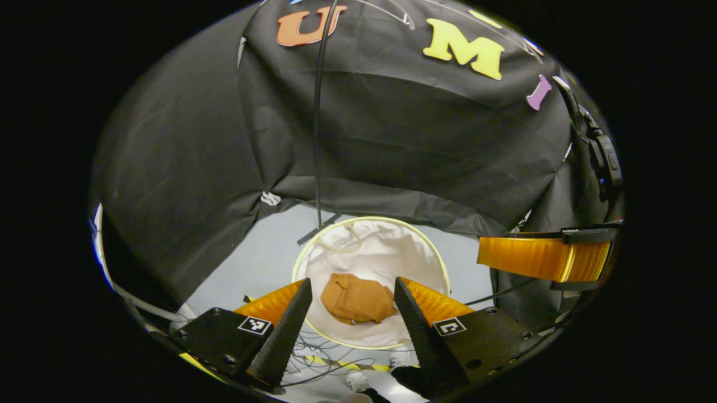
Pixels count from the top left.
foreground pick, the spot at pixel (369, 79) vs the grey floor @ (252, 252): The spot at pixel (369, 79)
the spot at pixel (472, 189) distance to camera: 785 millimeters
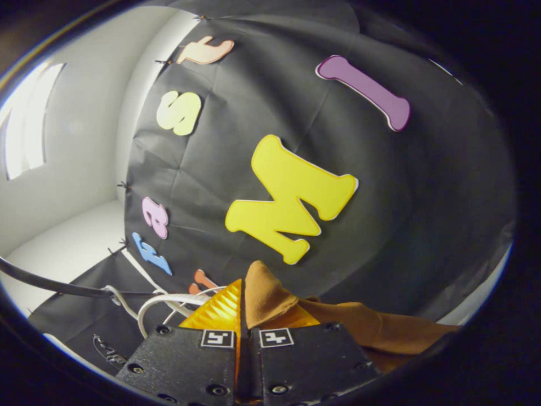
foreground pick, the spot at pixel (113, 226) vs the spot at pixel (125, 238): The spot at pixel (125, 238)
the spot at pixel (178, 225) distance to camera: 694 millimeters
